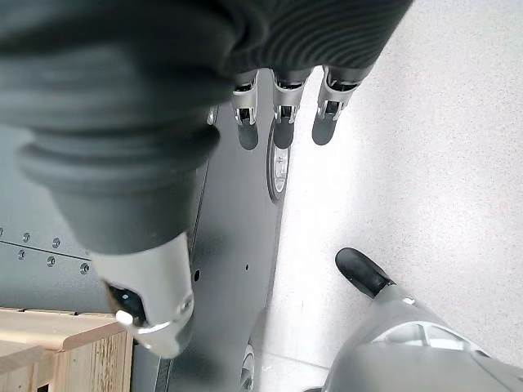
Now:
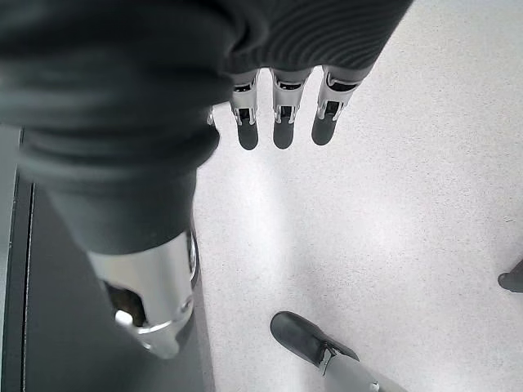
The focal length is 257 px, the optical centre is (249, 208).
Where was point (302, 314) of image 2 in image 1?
[369, 255]
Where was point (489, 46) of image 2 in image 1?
out of view
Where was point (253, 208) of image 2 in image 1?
[351, 149]
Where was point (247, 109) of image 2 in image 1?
on the gripper
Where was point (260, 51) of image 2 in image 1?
on the gripper
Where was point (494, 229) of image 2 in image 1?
out of view
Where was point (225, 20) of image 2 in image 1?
on the gripper
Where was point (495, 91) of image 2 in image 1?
out of view
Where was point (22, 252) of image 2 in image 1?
hidden
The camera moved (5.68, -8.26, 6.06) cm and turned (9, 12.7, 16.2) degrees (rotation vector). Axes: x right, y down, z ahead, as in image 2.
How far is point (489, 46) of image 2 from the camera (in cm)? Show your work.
Match in image 1: out of view, so can't triangulate
Estimated depth: about 61.5 cm
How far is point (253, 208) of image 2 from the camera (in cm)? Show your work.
Match in image 1: (351, 149)
Lens distortion: small
Corrected for the turn = (351, 149) rotated by (-9, -12.7, -16.2) degrees = (275, 176)
Parallax in y = 176 - 208 = -32 px
Pixels from centre = 176 - 208 = -32 px
Depth = (focal length * move down - pixels from centre * move ahead) / parallax = (257 * (-8.26) - (-32) * 6.06) / (-32) = (-2122.82 - (-193.92)) / (-32) = -1928.9 / (-32) = 60.3 cm
